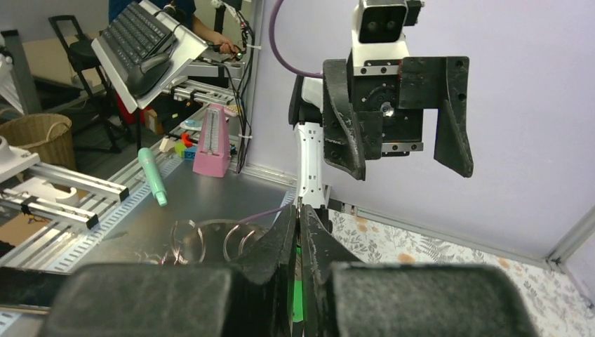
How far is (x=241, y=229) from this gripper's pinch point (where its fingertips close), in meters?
0.630

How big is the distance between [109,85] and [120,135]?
0.412 metres

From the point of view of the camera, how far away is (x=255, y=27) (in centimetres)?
75.1

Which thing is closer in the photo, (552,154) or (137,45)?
(137,45)

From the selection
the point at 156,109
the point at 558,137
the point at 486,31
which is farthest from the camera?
the point at 156,109

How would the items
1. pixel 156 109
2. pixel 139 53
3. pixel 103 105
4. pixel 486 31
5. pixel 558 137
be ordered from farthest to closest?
pixel 103 105 > pixel 156 109 > pixel 558 137 > pixel 486 31 > pixel 139 53

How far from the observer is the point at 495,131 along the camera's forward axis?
2.571 ft

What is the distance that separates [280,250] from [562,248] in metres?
1.155

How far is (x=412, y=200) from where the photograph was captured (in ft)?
3.084

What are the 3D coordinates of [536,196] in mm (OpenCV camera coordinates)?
(667, 69, 848)

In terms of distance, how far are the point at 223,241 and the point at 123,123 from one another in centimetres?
209.7

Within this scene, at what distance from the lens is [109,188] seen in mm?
747

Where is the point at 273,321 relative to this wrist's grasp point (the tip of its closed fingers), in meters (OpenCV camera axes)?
(-0.004, 0.010, -0.092)

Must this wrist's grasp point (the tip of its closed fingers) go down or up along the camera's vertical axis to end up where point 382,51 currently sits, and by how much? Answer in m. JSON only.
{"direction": "up", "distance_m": 0.140}

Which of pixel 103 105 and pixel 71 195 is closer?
pixel 71 195

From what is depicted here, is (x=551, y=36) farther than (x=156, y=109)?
No

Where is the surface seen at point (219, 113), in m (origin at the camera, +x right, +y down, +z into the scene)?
(-0.220, -0.160, 0.830)

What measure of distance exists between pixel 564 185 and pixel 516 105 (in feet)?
0.925

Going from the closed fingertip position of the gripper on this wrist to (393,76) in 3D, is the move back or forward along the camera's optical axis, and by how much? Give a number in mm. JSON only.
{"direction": "forward", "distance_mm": 155}

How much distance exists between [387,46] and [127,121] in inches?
98.19

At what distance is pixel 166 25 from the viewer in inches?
26.26

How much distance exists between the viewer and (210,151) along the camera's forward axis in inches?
34.31

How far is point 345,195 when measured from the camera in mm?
978

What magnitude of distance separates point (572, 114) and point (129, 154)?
237.0 centimetres

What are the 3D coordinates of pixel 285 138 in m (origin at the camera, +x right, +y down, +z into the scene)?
(-0.044, -0.100, 0.917)

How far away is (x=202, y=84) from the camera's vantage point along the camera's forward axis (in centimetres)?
141.1

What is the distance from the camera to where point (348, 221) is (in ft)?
2.809
